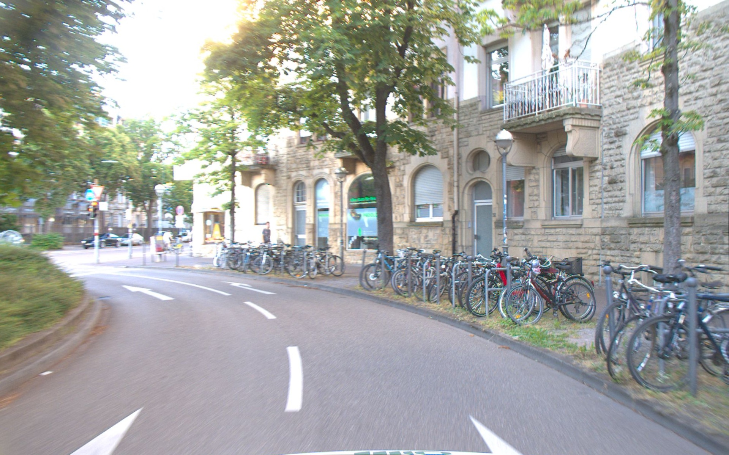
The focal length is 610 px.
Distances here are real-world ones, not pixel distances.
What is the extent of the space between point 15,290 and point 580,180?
14121mm

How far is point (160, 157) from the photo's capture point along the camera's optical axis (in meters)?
78.5

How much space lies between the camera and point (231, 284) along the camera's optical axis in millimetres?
19194

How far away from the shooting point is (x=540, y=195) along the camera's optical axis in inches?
700

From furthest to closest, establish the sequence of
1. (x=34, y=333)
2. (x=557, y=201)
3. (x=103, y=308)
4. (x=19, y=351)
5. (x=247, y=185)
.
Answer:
(x=247, y=185) > (x=557, y=201) > (x=103, y=308) > (x=34, y=333) > (x=19, y=351)

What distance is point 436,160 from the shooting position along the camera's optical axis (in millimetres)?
22108

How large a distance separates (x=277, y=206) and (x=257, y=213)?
1841 mm

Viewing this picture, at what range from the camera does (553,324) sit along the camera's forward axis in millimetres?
9858

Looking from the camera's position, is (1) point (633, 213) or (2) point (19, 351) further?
(1) point (633, 213)

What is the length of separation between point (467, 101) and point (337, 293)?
806 centimetres

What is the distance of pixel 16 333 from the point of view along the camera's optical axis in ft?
23.8

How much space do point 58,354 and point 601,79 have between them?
13.6 meters

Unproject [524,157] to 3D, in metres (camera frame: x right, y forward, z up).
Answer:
(4.46, 17.79, 1.83)

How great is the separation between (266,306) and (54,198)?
5631 centimetres

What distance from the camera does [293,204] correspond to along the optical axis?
29.6 m

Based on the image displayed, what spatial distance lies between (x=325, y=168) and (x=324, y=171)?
13 cm

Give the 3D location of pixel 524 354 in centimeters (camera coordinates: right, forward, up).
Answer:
(206, 821, -167)

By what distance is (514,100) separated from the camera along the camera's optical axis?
18062 millimetres

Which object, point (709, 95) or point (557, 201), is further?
point (557, 201)

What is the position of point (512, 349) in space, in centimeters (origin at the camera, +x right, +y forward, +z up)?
(198, 857, -168)

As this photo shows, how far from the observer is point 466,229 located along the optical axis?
2083 centimetres

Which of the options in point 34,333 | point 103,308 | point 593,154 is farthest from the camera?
point 593,154

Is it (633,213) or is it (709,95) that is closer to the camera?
(709,95)
